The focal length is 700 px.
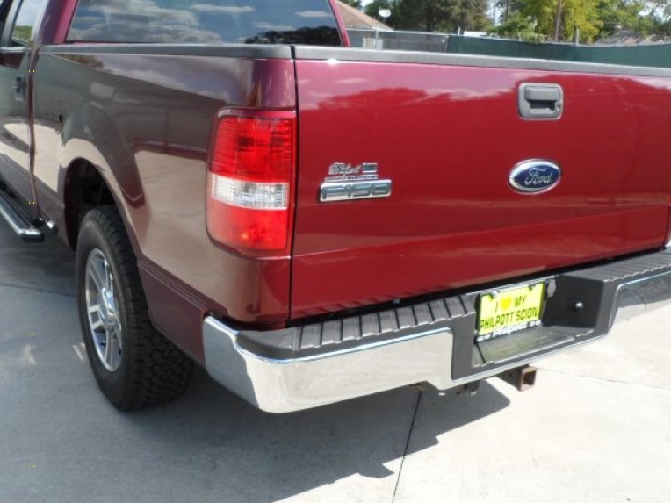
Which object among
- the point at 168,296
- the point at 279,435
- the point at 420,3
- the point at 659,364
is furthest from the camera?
the point at 420,3

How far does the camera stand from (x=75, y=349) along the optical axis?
3559mm

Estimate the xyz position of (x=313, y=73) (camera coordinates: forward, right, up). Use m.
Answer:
(1.94, -0.06, 0.50)

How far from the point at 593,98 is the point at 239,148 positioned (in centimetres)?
136

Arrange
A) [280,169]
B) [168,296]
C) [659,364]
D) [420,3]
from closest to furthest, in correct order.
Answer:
1. [280,169]
2. [168,296]
3. [659,364]
4. [420,3]

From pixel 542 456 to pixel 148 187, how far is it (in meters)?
1.91

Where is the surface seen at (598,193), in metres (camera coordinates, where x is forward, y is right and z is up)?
(2.74, 1.00, 0.22)

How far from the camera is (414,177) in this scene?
86.6 inches

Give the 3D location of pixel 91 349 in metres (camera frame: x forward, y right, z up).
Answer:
(3.14, -1.11, -0.45)

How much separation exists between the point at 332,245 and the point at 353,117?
38cm

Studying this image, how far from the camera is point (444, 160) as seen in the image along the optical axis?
7.39ft

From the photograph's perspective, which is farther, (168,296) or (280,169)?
(168,296)

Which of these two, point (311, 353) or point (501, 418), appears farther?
point (501, 418)

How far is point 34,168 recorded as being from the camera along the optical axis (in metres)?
3.77

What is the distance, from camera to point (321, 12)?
14.5ft

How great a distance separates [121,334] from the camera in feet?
8.99

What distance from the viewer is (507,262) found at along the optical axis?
258 cm

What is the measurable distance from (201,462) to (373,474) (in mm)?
672

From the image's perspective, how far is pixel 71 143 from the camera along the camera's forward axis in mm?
3017

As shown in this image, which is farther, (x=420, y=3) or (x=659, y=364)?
(x=420, y=3)

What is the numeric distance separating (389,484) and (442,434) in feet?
1.49

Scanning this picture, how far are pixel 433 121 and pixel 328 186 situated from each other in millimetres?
424

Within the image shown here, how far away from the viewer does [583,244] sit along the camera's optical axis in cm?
280
